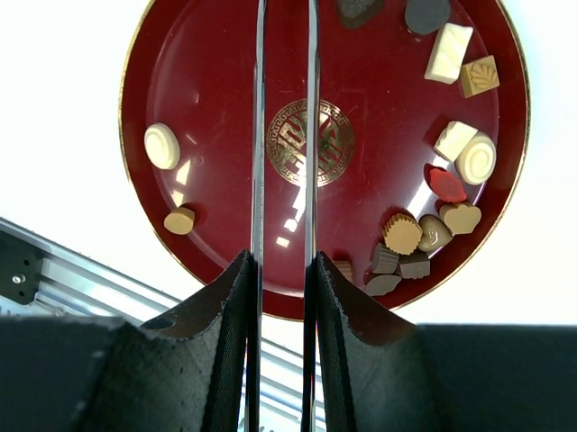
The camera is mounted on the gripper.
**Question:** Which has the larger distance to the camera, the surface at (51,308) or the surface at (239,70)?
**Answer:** I'd go with the surface at (51,308).

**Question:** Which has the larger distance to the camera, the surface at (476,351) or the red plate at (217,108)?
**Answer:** I'd go with the red plate at (217,108).

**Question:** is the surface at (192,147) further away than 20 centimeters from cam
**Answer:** yes

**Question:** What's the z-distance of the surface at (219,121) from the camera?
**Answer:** Estimated at 28.8 centimeters.

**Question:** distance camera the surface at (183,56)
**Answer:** Roughly 27.5 centimeters.

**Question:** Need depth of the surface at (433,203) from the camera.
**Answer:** 28.1 centimeters, roughly.

